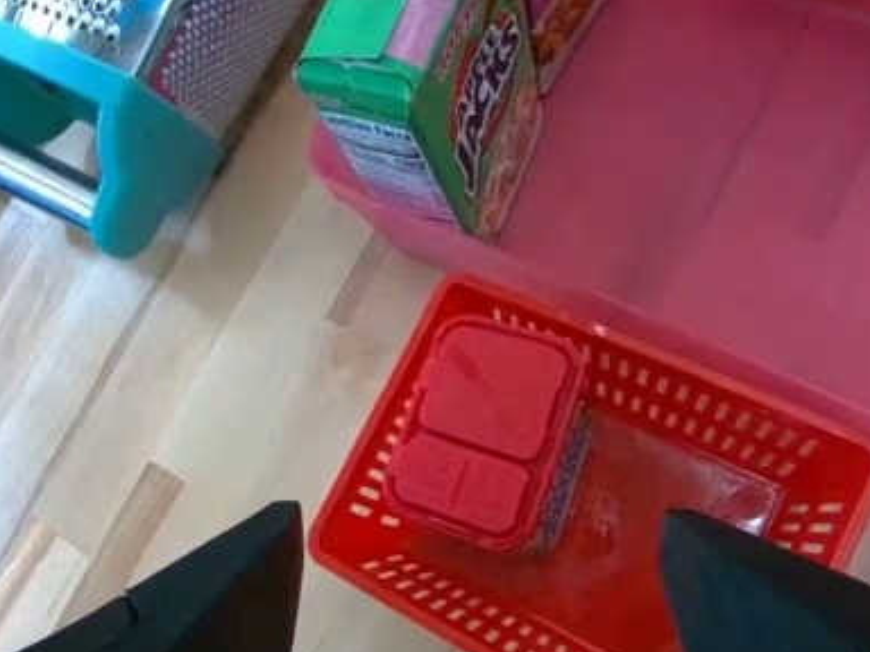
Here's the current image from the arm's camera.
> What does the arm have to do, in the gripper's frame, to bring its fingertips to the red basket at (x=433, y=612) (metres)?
left by 0.00 m, down by 0.09 m, forward by 0.11 m
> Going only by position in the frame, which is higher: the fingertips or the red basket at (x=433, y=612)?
the fingertips
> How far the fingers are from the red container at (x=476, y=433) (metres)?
approximately 0.11 m
